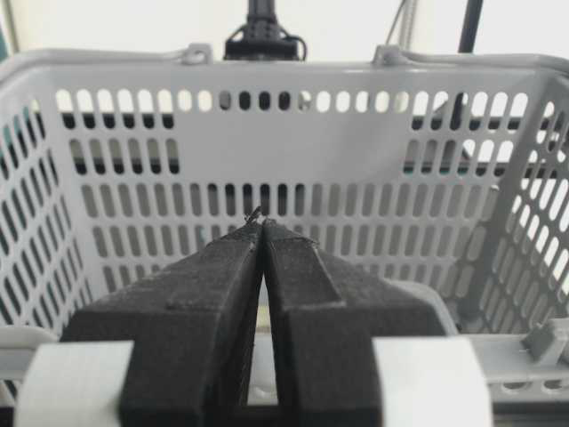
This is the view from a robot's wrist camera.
[request] How far off is the surface at (401, 32) from whoever took this picture? No need to be exact.
[reply] 115 centimeters
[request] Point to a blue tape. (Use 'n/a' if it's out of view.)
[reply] n/a
[request] Find any basket wall. Give the pixel, then the depth in cm. (Use 'n/a' if it's out of view.)
[reply] (356, 116), 47 centimeters
